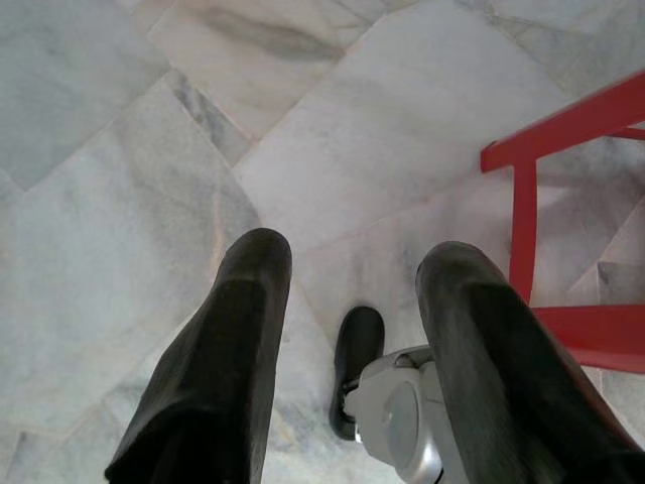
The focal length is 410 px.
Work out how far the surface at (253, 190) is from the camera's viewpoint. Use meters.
Around 0.667 meters.
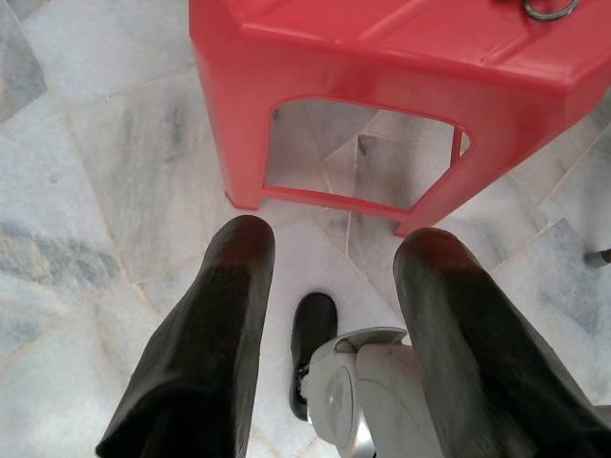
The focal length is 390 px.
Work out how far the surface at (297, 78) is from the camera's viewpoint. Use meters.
Around 0.239 meters.
